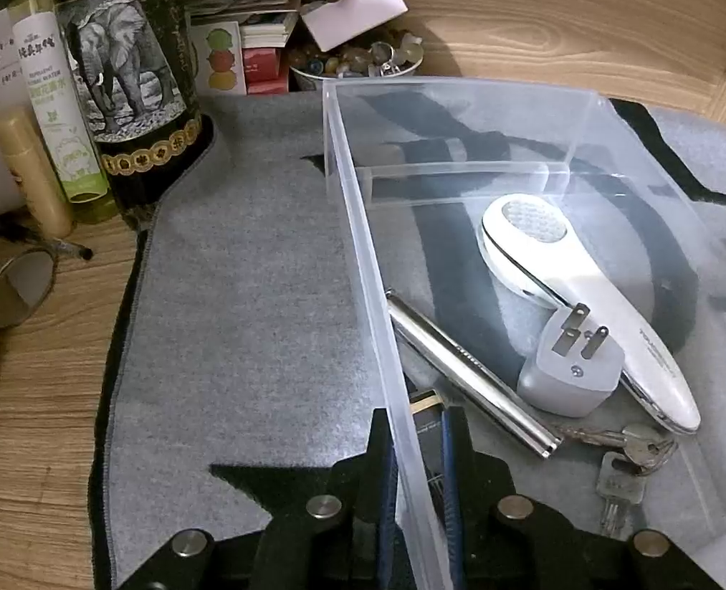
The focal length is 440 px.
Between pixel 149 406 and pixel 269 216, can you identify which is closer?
pixel 149 406

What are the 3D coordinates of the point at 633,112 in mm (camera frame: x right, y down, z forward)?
(262, -187, 352)

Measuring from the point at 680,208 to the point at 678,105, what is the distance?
0.399 metres

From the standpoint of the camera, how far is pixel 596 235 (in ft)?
0.807

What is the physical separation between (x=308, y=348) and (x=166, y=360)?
0.070 meters

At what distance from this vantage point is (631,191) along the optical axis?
0.207 metres

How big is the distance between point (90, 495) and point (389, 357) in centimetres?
16.0

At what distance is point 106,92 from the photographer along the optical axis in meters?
0.180

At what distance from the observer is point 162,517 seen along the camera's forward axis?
0.151 meters

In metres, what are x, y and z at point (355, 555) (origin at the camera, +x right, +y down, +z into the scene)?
(-0.003, 0.046, 0.068)

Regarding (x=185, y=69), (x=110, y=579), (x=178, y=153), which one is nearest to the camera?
(x=110, y=579)

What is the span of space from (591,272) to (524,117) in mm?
103

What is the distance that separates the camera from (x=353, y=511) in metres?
0.077

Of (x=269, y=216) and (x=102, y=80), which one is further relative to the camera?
(x=269, y=216)

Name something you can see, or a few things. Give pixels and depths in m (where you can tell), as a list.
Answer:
- clear bin (565, 307)
- grey mat (243, 314): 0.210 m

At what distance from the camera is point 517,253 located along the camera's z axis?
0.637 ft

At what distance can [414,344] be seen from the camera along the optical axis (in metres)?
0.187

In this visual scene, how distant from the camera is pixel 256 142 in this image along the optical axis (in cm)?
28.4
